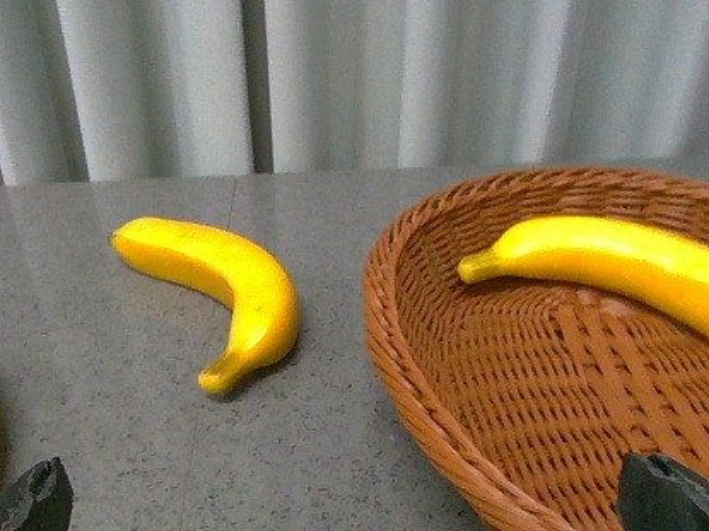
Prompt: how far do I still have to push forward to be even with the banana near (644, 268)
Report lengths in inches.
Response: 10.1

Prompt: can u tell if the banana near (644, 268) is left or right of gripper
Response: right

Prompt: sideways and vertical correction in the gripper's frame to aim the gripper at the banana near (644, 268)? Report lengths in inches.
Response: right 7.7 / down 3.5

